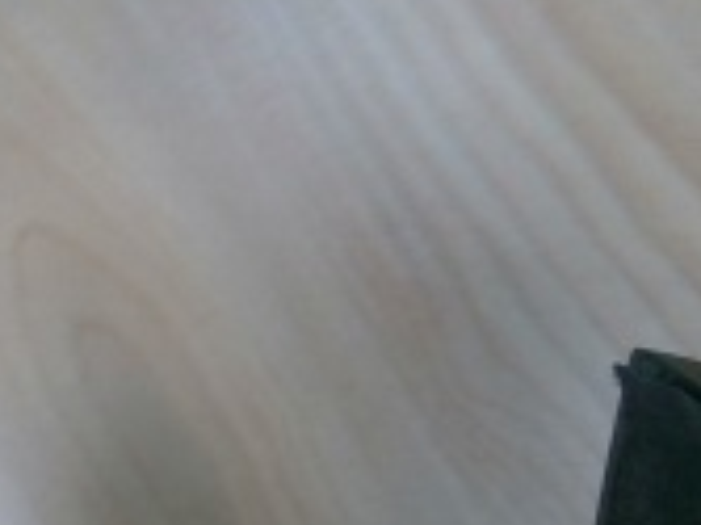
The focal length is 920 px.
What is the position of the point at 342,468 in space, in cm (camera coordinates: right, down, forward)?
(-0.2, 3.8, 16.7)

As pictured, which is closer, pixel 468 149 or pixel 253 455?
pixel 253 455

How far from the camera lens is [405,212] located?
18.3cm

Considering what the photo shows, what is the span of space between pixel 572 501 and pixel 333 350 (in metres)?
0.052

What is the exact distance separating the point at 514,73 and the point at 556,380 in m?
0.062

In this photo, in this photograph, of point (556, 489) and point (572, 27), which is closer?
point (556, 489)

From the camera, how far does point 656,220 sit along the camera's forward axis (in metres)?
0.194

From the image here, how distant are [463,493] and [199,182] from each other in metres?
0.076

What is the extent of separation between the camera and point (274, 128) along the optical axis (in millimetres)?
182

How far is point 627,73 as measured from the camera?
0.659ft

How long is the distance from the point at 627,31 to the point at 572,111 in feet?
0.070

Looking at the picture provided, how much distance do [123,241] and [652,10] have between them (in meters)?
0.117

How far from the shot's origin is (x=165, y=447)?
161 mm

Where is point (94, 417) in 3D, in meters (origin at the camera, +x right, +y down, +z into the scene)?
(-0.046, 0.028, 0.160)

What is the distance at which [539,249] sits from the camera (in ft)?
0.613

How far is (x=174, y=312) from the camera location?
168 mm

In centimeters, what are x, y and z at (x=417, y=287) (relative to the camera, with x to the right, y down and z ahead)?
(1.2, 0.5, 18.0)

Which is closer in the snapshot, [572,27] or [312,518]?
[312,518]

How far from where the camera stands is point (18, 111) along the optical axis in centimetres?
17.2

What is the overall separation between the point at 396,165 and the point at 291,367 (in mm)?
45

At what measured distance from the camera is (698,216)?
19.6 centimetres
